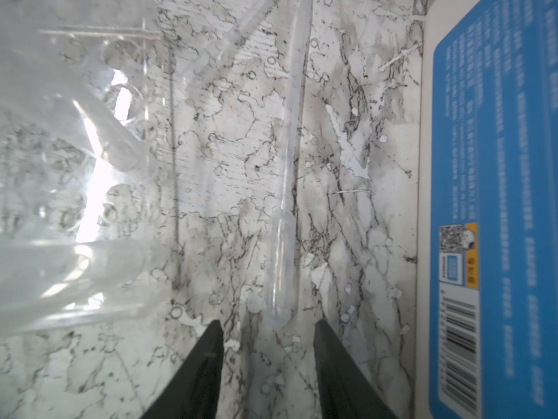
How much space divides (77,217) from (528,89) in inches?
7.57

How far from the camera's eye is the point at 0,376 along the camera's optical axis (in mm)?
98

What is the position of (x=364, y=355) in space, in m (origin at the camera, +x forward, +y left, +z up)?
(0.130, -0.045, -0.073)

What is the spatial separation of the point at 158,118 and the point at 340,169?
0.344 feet

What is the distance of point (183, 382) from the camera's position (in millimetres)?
65

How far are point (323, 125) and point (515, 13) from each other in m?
0.085

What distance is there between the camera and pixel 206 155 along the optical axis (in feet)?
0.408

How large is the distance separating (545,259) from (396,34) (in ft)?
0.492

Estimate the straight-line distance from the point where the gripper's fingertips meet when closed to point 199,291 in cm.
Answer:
4.2

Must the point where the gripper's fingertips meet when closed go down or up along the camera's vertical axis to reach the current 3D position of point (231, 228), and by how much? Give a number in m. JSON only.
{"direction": "up", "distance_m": 0.038}

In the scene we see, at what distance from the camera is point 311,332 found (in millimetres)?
126

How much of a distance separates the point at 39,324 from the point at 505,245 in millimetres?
192

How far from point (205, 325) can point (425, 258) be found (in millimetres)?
123

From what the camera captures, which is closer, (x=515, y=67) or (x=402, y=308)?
(x=515, y=67)

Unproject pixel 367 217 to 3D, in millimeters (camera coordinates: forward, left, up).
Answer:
(139, -51, -4)

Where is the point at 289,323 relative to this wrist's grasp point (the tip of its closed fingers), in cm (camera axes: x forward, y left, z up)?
(2.8, -1.0, -0.8)

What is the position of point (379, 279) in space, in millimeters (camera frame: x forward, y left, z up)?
(137, -57, -37)

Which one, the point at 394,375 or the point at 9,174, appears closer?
the point at 9,174

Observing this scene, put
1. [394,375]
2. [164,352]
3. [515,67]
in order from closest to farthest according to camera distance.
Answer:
[515,67] → [164,352] → [394,375]

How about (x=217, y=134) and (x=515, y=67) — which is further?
(x=217, y=134)

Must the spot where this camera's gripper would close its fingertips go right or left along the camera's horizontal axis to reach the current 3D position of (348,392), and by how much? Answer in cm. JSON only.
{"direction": "right", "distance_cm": 2.3}

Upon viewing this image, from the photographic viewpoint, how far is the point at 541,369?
7.6cm

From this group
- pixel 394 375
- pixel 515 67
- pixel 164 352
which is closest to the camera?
pixel 515 67

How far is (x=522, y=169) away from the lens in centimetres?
8.5

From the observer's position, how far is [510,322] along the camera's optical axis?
0.277 ft

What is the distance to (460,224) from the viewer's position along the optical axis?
107mm

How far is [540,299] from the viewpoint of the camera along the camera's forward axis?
77 mm
